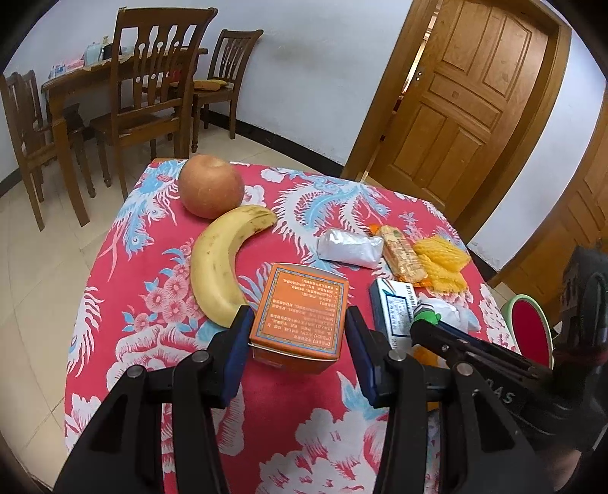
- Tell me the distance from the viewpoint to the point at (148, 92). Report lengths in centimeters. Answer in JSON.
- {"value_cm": 59.3}
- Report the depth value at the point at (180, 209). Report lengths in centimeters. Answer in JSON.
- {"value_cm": 24.7}
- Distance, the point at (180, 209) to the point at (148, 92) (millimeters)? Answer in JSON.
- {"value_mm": 797}
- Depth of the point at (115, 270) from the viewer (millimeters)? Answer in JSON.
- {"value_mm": 172}
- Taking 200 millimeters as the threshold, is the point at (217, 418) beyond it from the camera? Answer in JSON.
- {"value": false}
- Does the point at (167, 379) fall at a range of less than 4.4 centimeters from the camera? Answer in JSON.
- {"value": false}
